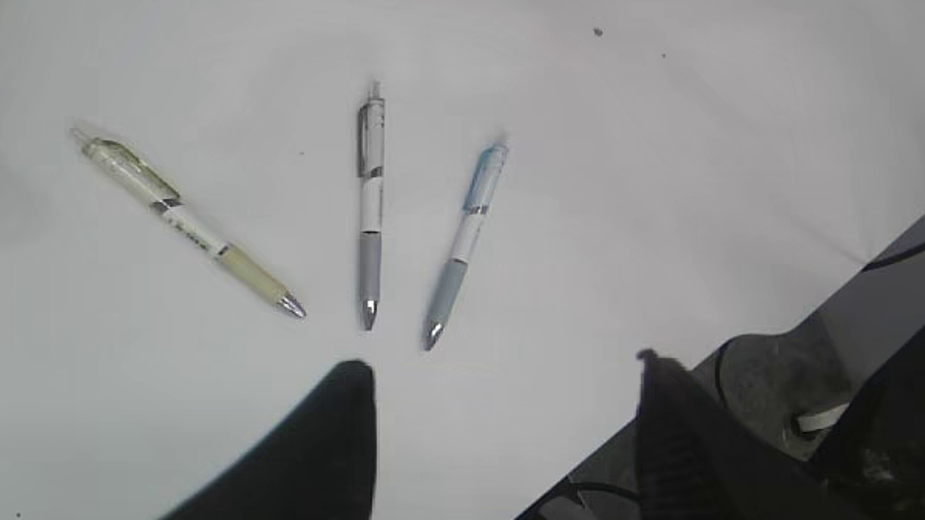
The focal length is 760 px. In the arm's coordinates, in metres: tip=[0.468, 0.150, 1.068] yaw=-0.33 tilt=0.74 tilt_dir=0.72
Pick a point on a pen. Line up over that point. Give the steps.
Pen: pixel (111, 155)
Going straight down, the gripper lands at: (251, 415)
Gap right in the picture ~ -0.078 m
Gap up in the picture ~ 0.126 m
Picture right, in the arm's axes = (cos(yaw), sin(yaw)) = (cos(-0.33), sin(-0.33)) = (0.946, -0.324)
Picture up, in the arm's axes = (-sin(yaw), cos(yaw)) = (0.324, 0.946)
Move = gap right * picture right + gap up * picture up = -0.078 * (0.946, -0.324) + 0.126 * (0.324, 0.946) = (-0.033, 0.144) m
New position = tip + move = (0.468, 0.150) + (-0.033, 0.144) = (0.435, 0.294) m
Length of the move = sqrt((-0.033)**2 + 0.144**2) = 0.148 m
Lined up before moving (within 0.02 m)? 0.148 >= 0.02, so no
